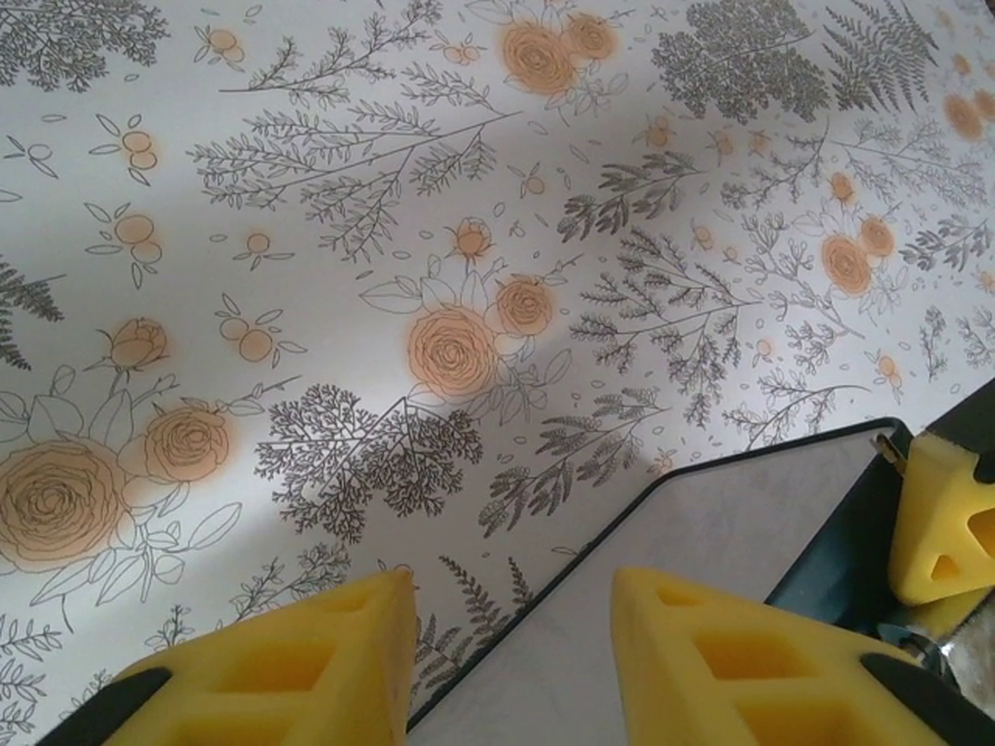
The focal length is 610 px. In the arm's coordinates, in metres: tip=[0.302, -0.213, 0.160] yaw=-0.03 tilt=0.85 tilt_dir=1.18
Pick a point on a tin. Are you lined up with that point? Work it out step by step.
Tin: pixel (967, 656)
Going straight down, the gripper lands at: (368, 586)
Gap right in the picture: about 0.103 m
Gap up in the picture: about -0.014 m
Picture right, in the arm's axes = (cos(yaw), sin(yaw)) = (cos(-0.03), sin(-0.03)) = (1.000, -0.030)
Picture up, in the arm's axes = (-sin(yaw), cos(yaw)) = (0.030, 1.000)
Move = gap right * picture right + gap up * picture up = 0.103 * (1.000, -0.030) + (-0.014) * (0.030, 1.000) = (0.103, -0.017) m
New position = tip + move = (0.302, -0.213) + (0.103, -0.017) = (0.405, -0.230) m
Length of the move = sqrt(0.103^2 + (-0.017)^2) = 0.104 m
Lined up (within 0.02 m)? 0.104 >= 0.02, so no
